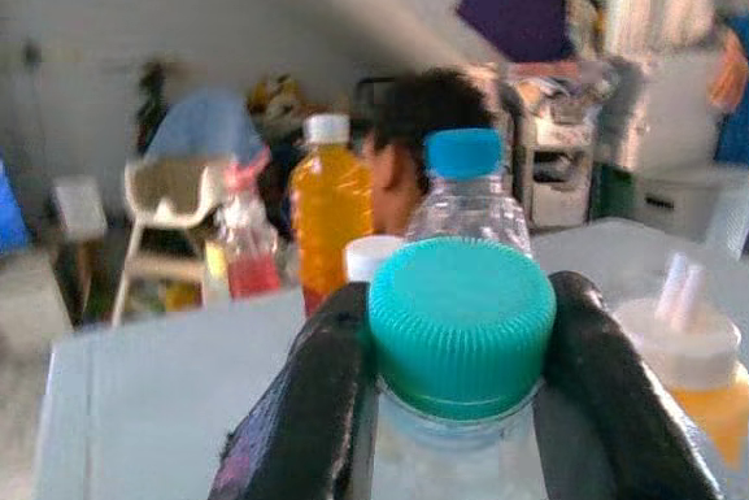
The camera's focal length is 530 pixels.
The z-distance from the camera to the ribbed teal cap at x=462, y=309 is 3 in.
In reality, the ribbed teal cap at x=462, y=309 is 1 in wide.
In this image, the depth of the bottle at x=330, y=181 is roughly 16 in.
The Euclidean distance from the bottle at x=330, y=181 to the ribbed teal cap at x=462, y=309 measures 14 in.
